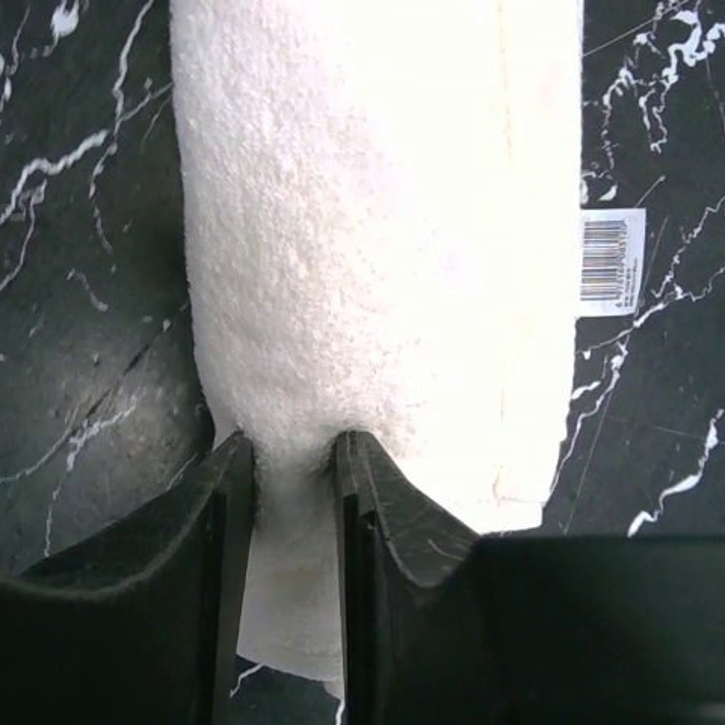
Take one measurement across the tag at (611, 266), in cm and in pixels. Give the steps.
Real span ≈ 3.1 cm
Edges: (610, 315), (613, 210)
Span in the image = √((613 - 610)² + (315 - 210)²) = 105 px
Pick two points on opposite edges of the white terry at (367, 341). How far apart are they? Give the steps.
Real span ≈ 9.5 cm
Edges: (195, 341), (573, 341)
Span in the image = 573 - 195 = 378 px
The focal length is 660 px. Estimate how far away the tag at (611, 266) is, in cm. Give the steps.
Depth = focal length × real span / span in the image = 660 × 3.1 / 105 = 19.5 cm
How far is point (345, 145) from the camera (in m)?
0.14
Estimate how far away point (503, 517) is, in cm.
18.5
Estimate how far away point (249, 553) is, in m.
0.16
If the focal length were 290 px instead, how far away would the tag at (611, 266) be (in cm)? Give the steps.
Depth = focal length × real span / span in the image = 290 × 3.1 / 105 = 8.6 cm
